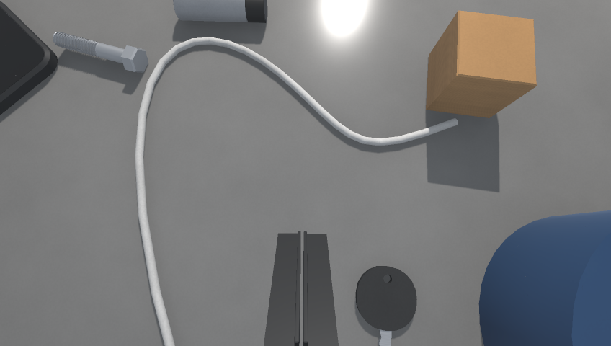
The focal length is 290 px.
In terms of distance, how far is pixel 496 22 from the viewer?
129 millimetres

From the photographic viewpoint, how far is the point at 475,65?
0.124 metres

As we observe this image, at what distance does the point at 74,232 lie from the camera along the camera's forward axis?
14.1 cm

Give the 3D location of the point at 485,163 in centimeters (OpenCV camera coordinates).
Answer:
(9.3, -0.5, 15.0)

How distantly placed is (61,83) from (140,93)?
1.79 inches

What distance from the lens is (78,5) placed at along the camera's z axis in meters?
0.173

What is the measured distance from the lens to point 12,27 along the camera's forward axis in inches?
6.28

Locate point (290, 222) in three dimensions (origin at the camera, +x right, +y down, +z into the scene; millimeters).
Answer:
(-7, 24, 143)

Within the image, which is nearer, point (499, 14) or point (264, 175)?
point (264, 175)

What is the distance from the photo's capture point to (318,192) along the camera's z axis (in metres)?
0.146

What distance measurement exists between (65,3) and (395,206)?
0.226m

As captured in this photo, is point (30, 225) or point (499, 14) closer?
point (30, 225)

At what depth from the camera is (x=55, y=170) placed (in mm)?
149

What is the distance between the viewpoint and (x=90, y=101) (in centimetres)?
15.8

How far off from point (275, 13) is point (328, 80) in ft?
0.177

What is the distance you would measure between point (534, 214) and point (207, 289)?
0.540 ft

